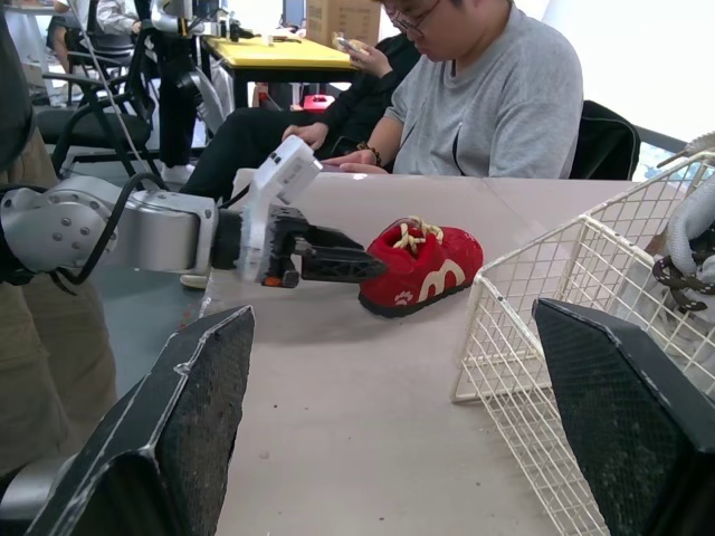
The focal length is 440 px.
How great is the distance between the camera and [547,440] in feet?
0.926

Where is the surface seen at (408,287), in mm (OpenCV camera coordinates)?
(45, 16, 381)

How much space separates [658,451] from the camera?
61mm

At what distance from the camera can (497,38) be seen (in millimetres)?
818

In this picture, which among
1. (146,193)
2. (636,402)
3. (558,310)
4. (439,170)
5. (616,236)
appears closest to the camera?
(636,402)

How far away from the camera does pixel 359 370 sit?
33.1cm

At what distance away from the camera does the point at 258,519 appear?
233 millimetres

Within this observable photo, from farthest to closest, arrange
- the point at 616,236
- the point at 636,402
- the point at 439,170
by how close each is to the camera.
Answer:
the point at 439,170
the point at 616,236
the point at 636,402

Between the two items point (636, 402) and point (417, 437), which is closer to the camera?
point (636, 402)

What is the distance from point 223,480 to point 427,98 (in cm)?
97.3

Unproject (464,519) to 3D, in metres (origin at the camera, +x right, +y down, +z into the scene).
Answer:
(0.060, 0.139, 0.240)

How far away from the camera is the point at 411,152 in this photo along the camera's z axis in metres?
0.985

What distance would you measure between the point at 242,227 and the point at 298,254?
4.9 cm

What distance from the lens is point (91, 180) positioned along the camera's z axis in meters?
0.322

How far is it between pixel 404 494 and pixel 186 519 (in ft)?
0.704

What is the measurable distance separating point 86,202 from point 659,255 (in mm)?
349

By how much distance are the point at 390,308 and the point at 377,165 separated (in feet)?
2.413

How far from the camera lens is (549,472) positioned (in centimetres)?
26.5

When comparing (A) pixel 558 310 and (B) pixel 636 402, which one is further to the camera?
(A) pixel 558 310

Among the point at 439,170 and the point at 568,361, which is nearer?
the point at 568,361

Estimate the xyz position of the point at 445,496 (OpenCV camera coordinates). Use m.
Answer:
(0.051, 0.131, 0.250)

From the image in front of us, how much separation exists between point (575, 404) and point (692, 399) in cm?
2.4

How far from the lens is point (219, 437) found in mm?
77
